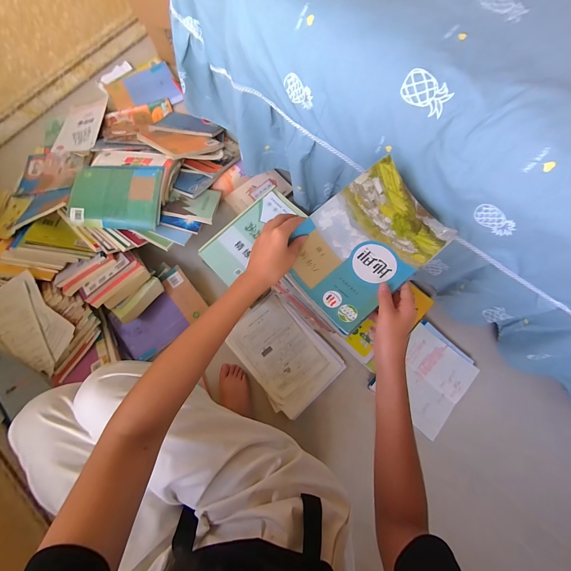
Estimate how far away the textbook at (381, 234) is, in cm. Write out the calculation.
Opposite edges: (306, 295), (417, 201)
True size ≈ 24.0 cm
Apparent size = √((417 - 306)² + (295 - 201)²) = 145 px
Focal length ≈ 270 px
Distance = focal length × true size / apparent size = 270 × 24.0 / 145 = 44.7 cm
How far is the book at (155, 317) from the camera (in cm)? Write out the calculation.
Opposite edges: (120, 346), (190, 282)
True size ≈ 29.0 cm
Apparent size = √((190 - 120)² + (346 - 282)²) = 95 px
Distance = focal length × true size / apparent size = 270 × 29.0 / 95 = 82.4 cm
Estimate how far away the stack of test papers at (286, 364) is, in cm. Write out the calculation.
Opposite edges: (241, 317), (319, 395)
True size ≈ 32.4 cm
Apparent size = √((319 - 241)² + (395 - 317)²) = 110 px
Distance = focal length × true size / apparent size = 270 × 32.4 / 110 = 79.5 cm
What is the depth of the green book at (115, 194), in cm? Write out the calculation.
Opposite edges: (68, 200), (160, 199)
True size ≈ 27.0 cm
Apparent size = √((160 - 68)² + (200 - 199)²) = 92 px
Distance = focal length × true size / apparent size = 270 × 27.0 / 92 = 79.2 cm
